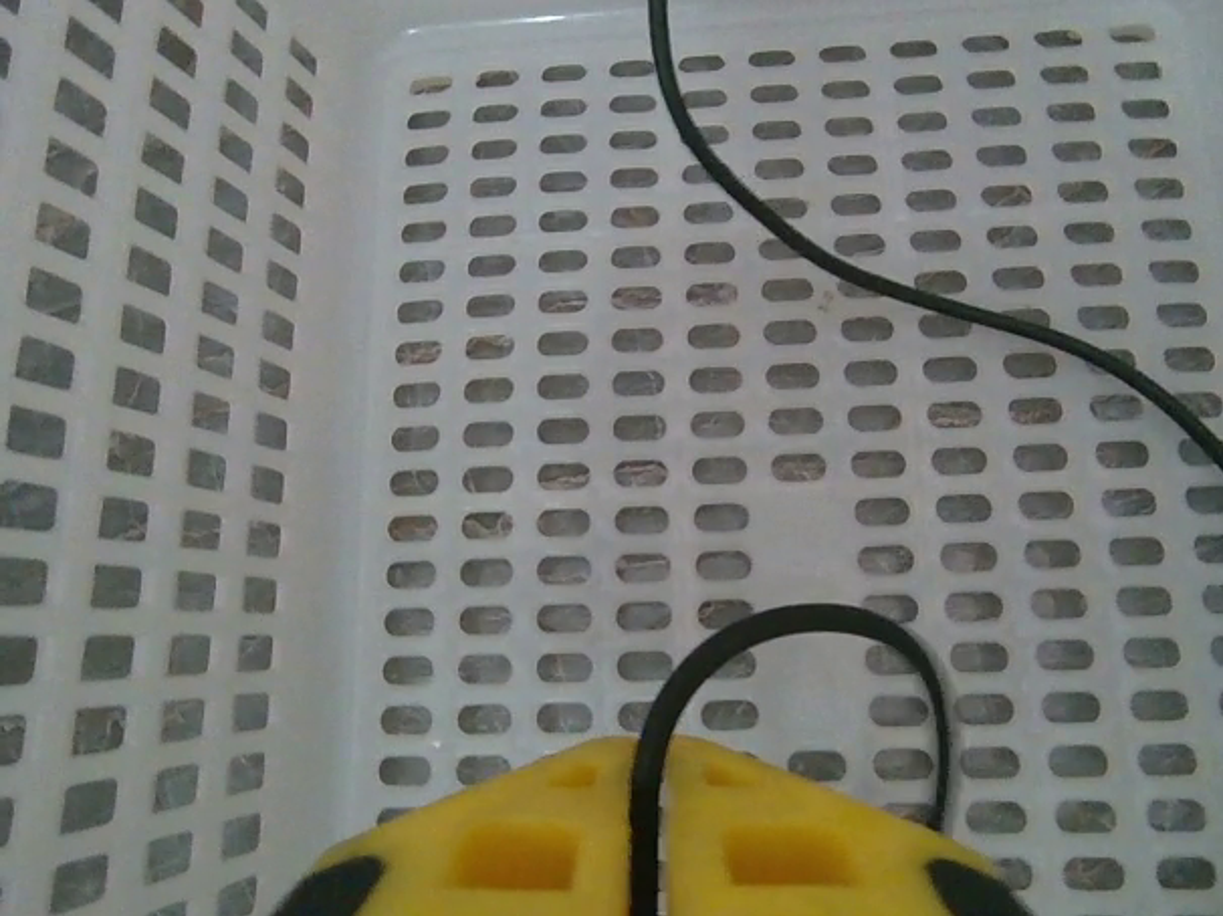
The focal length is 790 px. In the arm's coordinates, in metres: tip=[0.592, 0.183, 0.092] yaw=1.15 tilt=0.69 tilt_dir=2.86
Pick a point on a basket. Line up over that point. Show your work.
Basket: pixel (418, 404)
Where the gripper would land: (688, 733)
Error right in the image ≈ -0.057 m
Error up in the image ≈ 0.066 m
Image right, in the arm's axes = (cos(yaw), sin(yaw)) = (cos(1.15), sin(1.15)) = (0.408, 0.913)
Image up, in the arm's axes = (-sin(yaw), cos(yaw)) = (-0.913, 0.408)
Move = error right * image right + error up * image up = -0.057 * (0.408, 0.913) + 0.066 * (-0.913, 0.408) = (-0.084, -0.025) m
New position = tip + move = (0.592, 0.183) + (-0.084, -0.025) = (0.508, 0.158) m
Distance to move = sqrt((-0.084)^2 + (-0.025)^2) = 0.088 m
Lined up before the move (within 0.02 m)? 0.088 >= 0.02, so no
